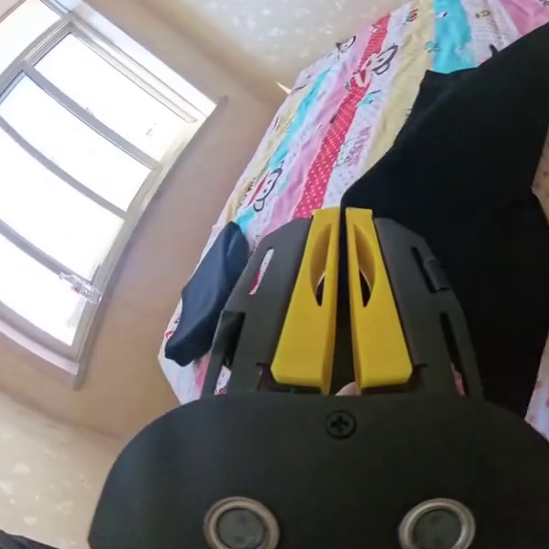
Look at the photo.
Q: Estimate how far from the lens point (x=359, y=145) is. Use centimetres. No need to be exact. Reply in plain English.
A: The depth is 49 cm.
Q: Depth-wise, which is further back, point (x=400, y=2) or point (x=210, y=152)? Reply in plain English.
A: Point (x=210, y=152), it's more distant.
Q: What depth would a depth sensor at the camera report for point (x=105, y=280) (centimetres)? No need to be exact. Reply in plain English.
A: Somewhere near 132 cm.
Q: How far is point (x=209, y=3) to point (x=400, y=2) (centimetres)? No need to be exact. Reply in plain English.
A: I'd say 109 cm.
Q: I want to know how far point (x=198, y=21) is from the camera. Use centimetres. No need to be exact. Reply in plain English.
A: Its depth is about 116 cm.
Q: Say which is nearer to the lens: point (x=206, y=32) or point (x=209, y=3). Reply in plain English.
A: Pretty sure it's point (x=209, y=3).
